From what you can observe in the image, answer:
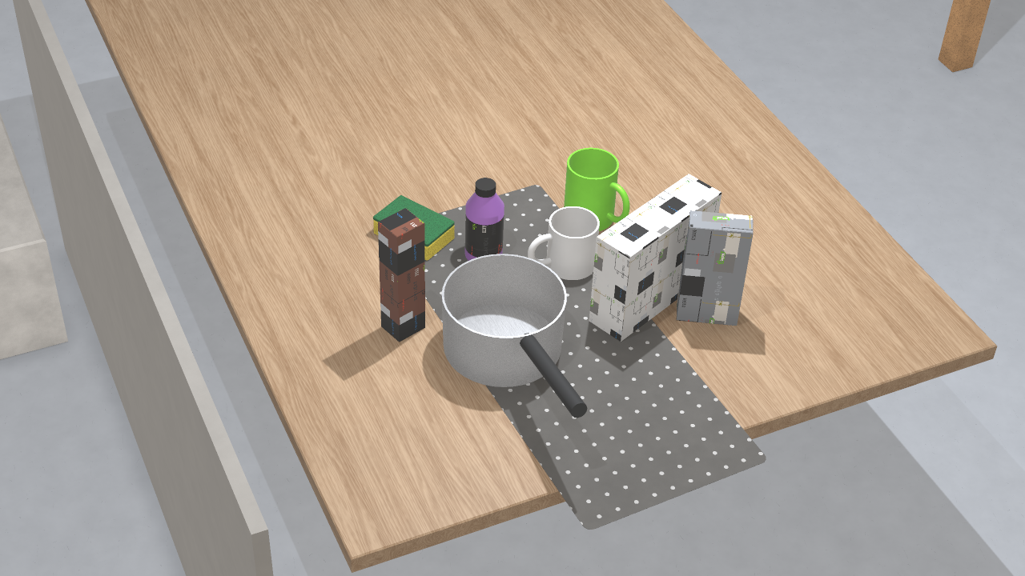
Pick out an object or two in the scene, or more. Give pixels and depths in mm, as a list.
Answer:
- box (714, 267): 2159 mm
- pot (507, 311): 2229 mm

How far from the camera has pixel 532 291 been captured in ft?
7.245

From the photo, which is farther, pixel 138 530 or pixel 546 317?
pixel 138 530

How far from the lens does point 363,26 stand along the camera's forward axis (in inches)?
109.33

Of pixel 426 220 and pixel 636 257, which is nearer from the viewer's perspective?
pixel 636 257

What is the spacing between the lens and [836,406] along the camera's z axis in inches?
84.25

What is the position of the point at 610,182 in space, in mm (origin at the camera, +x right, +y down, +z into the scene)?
(146, -157, 2321)

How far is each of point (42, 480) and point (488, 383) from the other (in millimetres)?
1082

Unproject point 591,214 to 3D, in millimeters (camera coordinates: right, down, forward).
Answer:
(115, -108, 2281)

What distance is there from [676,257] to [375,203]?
0.497 m

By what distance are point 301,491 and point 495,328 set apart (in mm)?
764

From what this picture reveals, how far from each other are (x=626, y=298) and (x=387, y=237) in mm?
341

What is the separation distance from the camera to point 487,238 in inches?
89.43

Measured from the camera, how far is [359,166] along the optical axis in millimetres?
2476

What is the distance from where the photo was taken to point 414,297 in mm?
2148

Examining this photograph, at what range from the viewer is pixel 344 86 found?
8.654ft

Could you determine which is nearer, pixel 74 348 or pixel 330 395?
pixel 330 395

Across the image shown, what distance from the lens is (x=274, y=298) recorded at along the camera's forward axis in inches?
88.16
